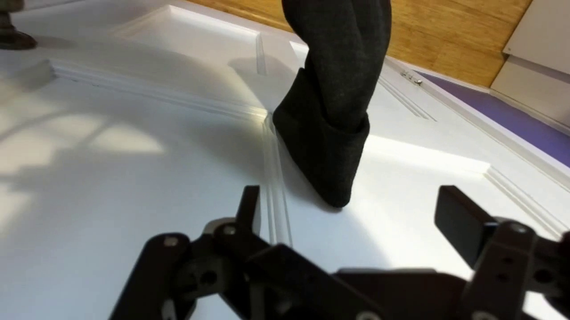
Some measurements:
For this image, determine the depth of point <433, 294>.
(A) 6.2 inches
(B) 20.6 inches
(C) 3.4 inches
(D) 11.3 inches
(C) 3.4 inches
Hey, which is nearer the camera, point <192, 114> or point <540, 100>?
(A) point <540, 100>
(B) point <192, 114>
(B) point <192, 114>
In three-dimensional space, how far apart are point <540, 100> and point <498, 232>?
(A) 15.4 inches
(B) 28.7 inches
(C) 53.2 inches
(C) 53.2 inches
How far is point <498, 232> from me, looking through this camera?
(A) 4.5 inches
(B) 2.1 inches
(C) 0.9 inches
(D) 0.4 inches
(A) 4.5 inches
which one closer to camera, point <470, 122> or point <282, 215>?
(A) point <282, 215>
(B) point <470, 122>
(A) point <282, 215>
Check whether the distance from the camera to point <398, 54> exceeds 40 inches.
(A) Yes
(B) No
(A) Yes
